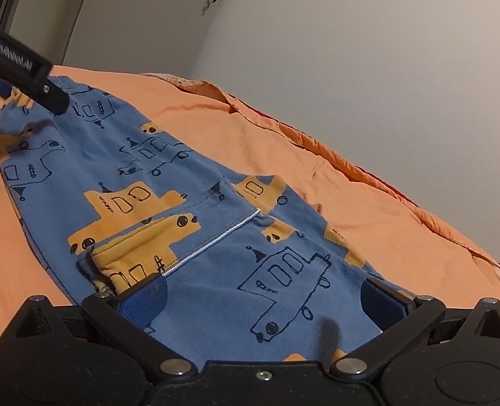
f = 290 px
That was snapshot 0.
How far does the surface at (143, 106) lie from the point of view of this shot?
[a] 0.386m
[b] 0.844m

[a] 0.386m

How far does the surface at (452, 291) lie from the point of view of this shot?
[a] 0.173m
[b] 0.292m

[b] 0.292m

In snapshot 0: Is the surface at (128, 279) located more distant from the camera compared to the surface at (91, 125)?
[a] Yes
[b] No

[b] No

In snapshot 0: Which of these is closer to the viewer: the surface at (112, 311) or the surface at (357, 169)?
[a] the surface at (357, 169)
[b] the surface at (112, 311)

[b] the surface at (112, 311)

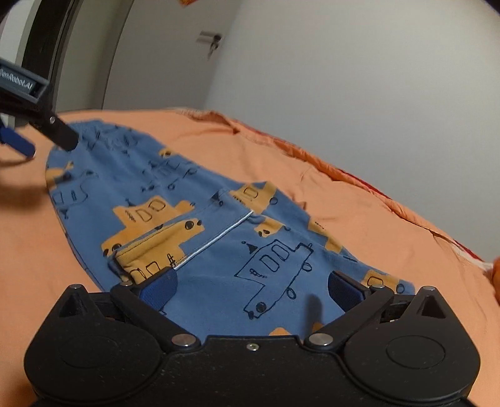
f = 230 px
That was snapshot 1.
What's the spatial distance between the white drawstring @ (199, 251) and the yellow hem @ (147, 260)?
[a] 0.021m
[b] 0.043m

[b] 0.043m

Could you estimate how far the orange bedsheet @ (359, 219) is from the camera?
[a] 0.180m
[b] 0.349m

[b] 0.349m

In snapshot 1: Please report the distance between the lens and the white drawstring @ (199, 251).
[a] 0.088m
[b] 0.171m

[b] 0.171m

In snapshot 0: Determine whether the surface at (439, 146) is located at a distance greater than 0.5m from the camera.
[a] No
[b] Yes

[b] Yes

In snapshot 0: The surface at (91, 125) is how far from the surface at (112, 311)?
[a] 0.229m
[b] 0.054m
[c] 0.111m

[a] 0.229m

